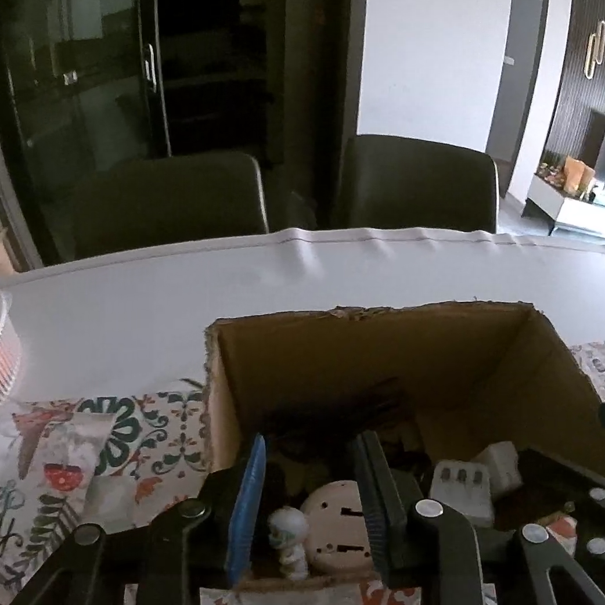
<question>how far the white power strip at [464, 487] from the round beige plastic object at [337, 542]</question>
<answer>approx 0.106 meters</answer>
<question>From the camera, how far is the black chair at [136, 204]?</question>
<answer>That's 0.534 meters.</answer>
